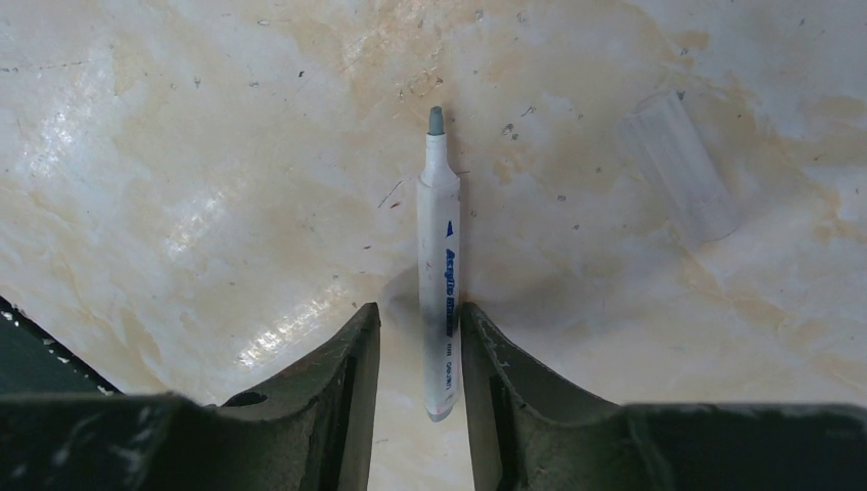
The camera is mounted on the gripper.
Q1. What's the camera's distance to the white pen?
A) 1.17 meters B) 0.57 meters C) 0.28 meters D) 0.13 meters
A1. D) 0.13 meters

